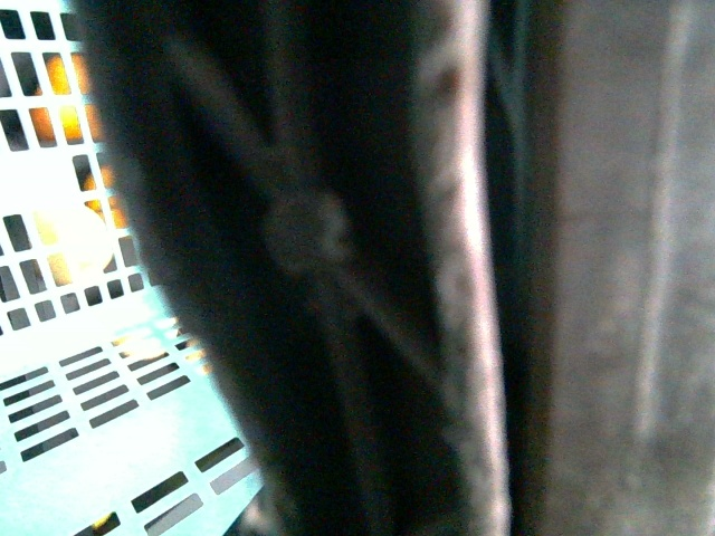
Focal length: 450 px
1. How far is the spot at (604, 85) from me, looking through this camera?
2.2 in
